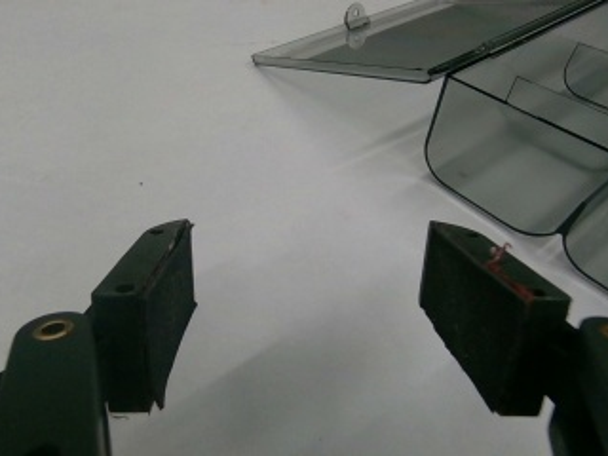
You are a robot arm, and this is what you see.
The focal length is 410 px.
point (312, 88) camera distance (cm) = 22.9
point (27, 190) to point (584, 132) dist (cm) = 25.7
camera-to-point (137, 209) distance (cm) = 15.8
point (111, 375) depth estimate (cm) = 6.7
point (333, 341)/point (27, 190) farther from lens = point (27, 190)
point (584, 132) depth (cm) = 21.2
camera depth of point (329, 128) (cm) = 20.4
